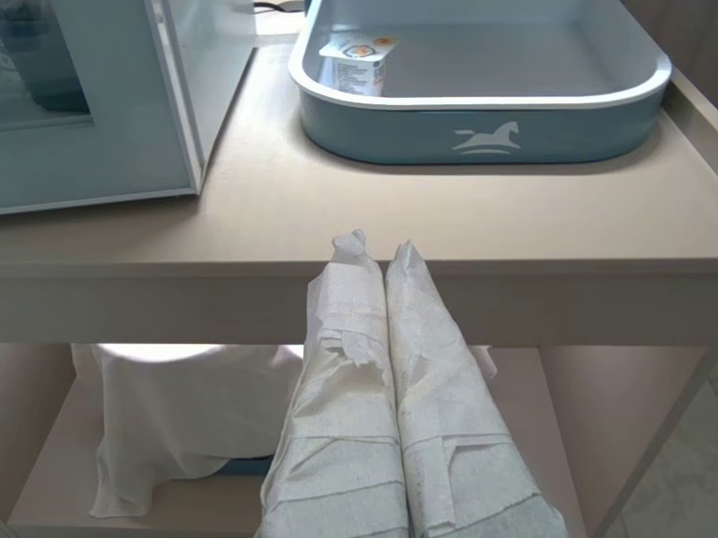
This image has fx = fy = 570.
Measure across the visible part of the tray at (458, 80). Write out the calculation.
Physical span ≈ 32.3 cm
Edges: (295, 80), (669, 80)
Apparent span = 669 − 295 = 374 px
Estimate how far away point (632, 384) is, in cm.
64.5
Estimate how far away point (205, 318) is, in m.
0.48
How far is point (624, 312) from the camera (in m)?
0.46
